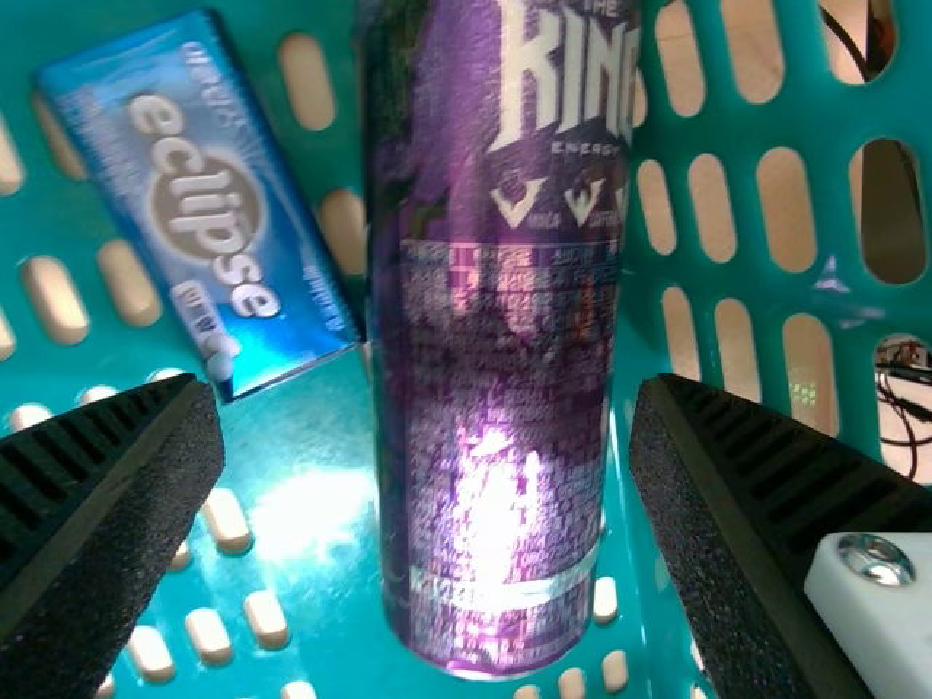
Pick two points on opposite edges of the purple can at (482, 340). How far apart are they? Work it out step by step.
True size ≈ 5.2 cm
Edges: (370, 340), (613, 340)
Size in pixels = 613 - 370 = 243 px
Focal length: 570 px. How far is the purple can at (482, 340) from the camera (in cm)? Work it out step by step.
Depth = focal length * true size / size in pixels = 570 * 5.2 / 243 = 12.2 cm
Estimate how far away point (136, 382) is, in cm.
15.1
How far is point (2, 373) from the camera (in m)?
0.14
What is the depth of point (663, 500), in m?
0.10
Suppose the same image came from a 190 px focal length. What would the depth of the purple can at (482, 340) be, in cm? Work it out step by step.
Depth = focal length * true size / size in pixels = 190 * 5.2 / 243 = 4.1 cm
